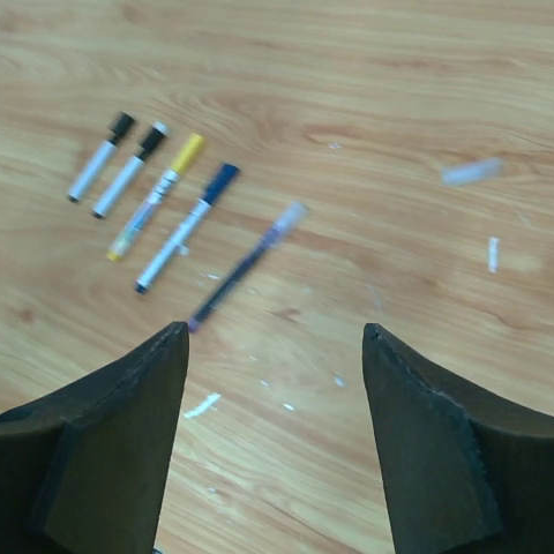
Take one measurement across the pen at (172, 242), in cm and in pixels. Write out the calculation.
Physical size: about 13.9 cm
Edges: (136, 291), (232, 165)
Size in pixels = sqrt((232 - 136)^2 + (291 - 165)^2) = 158 px
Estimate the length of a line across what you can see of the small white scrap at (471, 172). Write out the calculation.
Physical size: about 4.4 cm
Edges: (442, 179), (501, 166)
Size in pixels = sqrt((501 - 442)^2 + (179 - 166)^2) = 60 px
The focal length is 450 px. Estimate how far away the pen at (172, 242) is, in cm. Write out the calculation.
Distance from the camera = focal length * physical size / size in pixels = 450 * 13.9 / 158 = 39.6 cm
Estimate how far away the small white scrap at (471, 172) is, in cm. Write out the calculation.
Distance from the camera = focal length * physical size / size in pixels = 450 * 4.4 / 60 = 33.0 cm
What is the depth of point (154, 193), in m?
0.415
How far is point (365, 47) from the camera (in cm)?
40.1
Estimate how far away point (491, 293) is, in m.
0.317
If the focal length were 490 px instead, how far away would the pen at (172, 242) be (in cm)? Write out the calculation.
Distance from the camera = focal length * physical size / size in pixels = 490 * 13.9 / 158 = 43.1 cm
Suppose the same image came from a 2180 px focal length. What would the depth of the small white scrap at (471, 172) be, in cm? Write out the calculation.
Distance from the camera = focal length * physical size / size in pixels = 2180 * 4.4 / 60 = 159.9 cm
